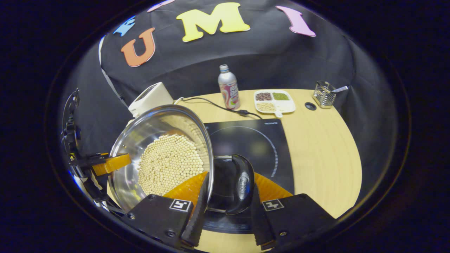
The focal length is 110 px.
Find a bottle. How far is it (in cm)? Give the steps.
Position in the image: (228, 88)
Edge pixels: (219, 89), (237, 84)
Apparent size = sqrt((237 - 219)^2 + (89 - 84)^2) = 19 px
Actual size: about 6.5 cm
Distance = focal length * actual size / apparent size = 110 * 6.5 / 19 = 37.6 cm
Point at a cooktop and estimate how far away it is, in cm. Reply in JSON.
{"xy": [260, 140], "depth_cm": 25.9}
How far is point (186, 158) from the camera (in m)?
0.194
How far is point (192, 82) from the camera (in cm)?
59.8
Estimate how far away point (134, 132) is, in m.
0.204
